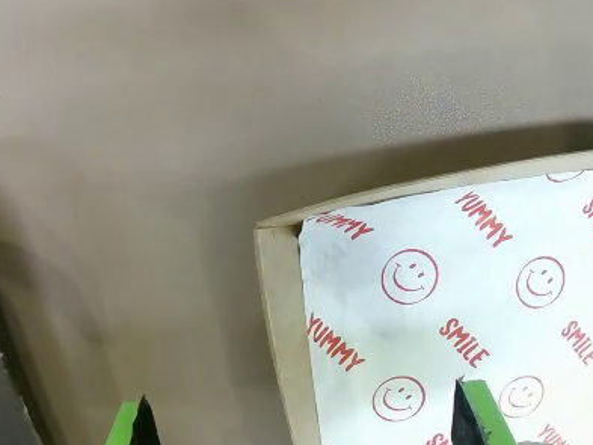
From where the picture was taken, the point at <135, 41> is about 15 centimetres away.
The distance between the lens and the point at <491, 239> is 16 centimetres.
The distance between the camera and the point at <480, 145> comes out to 15 centimetres.
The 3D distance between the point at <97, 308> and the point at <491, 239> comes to 13 centimetres.
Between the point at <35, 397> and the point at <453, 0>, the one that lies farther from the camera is the point at <35, 397>.
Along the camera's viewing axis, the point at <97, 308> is 16 centimetres out.
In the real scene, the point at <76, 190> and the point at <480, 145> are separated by 12 centimetres, point to point.
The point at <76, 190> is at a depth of 16 centimetres.
